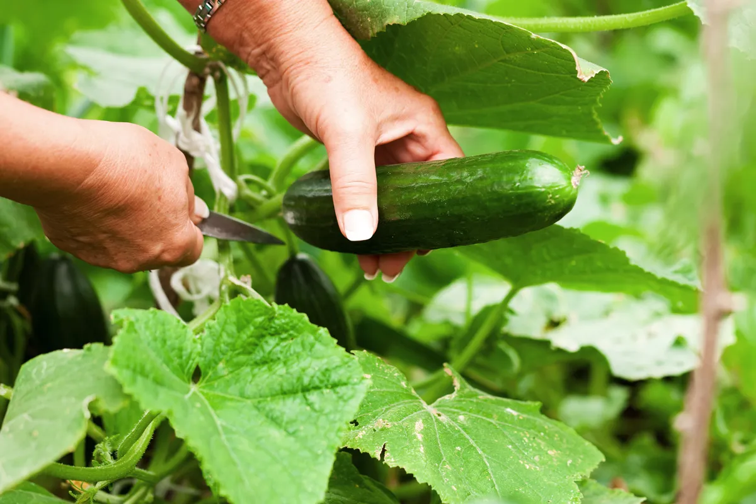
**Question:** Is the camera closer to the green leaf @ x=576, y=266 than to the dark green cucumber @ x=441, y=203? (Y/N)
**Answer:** N

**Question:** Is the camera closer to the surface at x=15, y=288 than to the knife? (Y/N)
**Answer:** N

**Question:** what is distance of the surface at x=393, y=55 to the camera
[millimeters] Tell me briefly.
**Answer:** The surface at x=393, y=55 sits about 638 millimeters away.

